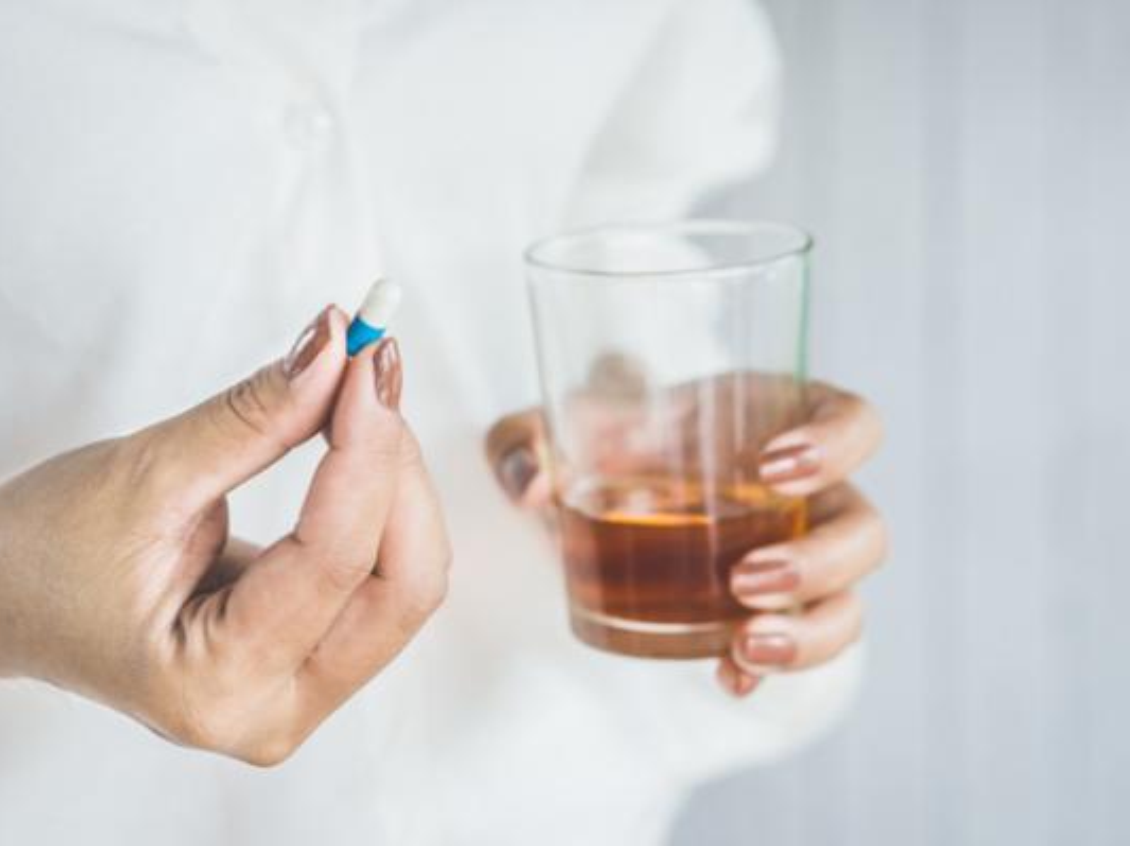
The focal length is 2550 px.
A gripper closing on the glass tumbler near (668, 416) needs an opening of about 6.3 cm.
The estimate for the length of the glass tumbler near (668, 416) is 10.8 cm.
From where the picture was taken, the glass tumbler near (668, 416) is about 64.4 cm away.
